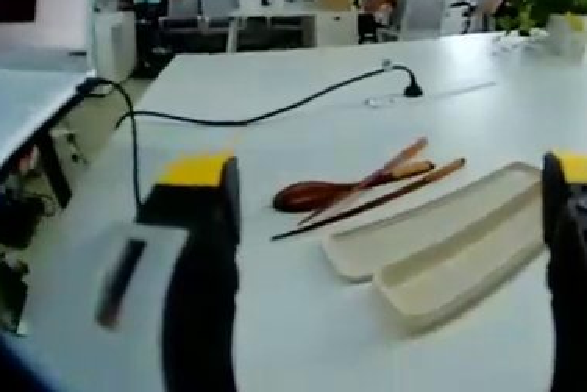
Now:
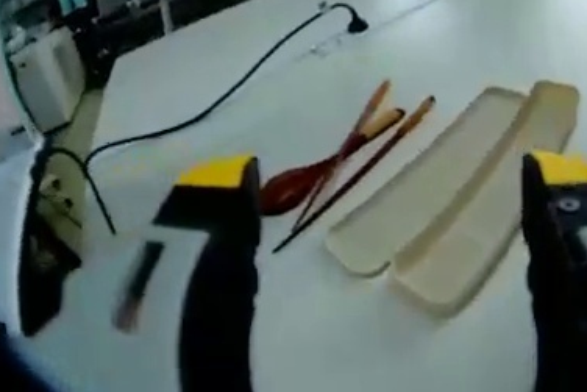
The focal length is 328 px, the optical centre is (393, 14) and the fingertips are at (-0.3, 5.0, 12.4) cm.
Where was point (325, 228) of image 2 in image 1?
[329, 234]
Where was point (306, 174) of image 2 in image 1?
[327, 189]
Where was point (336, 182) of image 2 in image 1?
[352, 202]
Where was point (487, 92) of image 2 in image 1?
[515, 166]
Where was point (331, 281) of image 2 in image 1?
[320, 278]
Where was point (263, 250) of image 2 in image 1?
[248, 246]
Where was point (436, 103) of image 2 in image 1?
[465, 165]
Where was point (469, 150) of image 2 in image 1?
[483, 204]
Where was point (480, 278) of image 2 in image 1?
[459, 306]
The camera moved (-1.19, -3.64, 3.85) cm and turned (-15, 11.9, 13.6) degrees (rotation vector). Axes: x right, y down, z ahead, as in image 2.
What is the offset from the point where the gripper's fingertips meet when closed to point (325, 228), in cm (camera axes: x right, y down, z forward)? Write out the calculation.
Match in image 1: (329, 234)
Lens distortion: significant, but it mostly cancels in the depth
Corrected for the turn = (329, 234) rotated by (15, -11.9, -13.6) degrees = (309, 148)
Shift in y = 148 − 228 = -80 px
Pixels from centre = 148 − 14 = 134 px
Depth = (focal length × move down − pixels from centre × move ahead) ÷ shift = (328 × (-3.64) − 134 × 3.85) ÷ (-80) = (-1193.92 − 515.9) ÷ (-80) = -1709.82 ÷ (-80) = 21.4 cm
Right of the camera ≈ -5.4 cm
Down from the camera ≈ 16.9 cm
Offset = (right, down, depth) − fingertips = (-5.4, 16.9, 21.4) − (-0.3, 5.0, 12.4) = (-5.1, 11.9, 9.0) cm
Between the fingers? no
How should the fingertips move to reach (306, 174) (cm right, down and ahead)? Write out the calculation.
Match in image 1: (327, 189)
Lens distortion: significant, but it mostly cancels in the depth
Corrected for the turn = (327, 189) rotated by (15, -11.9, -13.6) degrees = (295, 114)
Shift in y = 114 − 174 = -60 px
Pixels from centre = 114 − 14 = 100 px
Depth = (focal length × move down − pixels from centre × move ahead) ÷ shift = (328 × (-3.64) − 100 × 3.85) ÷ (-60) = (-1193.92 − 385) ÷ (-60) = -1578.92 ÷ (-60) = 26.3 cm
Right of the camera ≈ -7.9 cm
Down from the camera ≈ 14.4 cm
Offset = (right, down, depth) − fingertips = (-7.9, 14.4, 26.3) − (-0.3, 5.0, 12.4) = (-7.6, 9.4, 13.9) cm
Between the fingers? no
